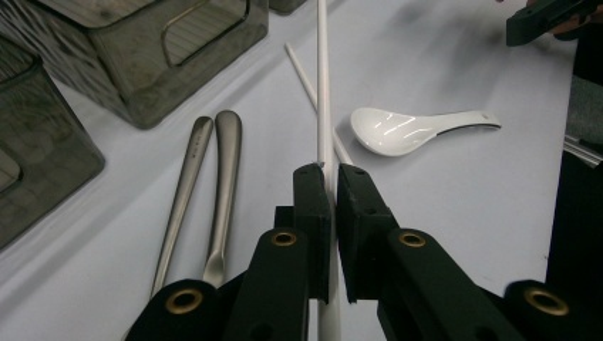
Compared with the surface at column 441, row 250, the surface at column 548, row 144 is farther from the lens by 6.9 inches.
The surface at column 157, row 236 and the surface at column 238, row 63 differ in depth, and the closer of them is the surface at column 157, row 236.
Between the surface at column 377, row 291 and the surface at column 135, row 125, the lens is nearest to the surface at column 377, row 291.
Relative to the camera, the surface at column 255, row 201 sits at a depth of 7.6 inches.
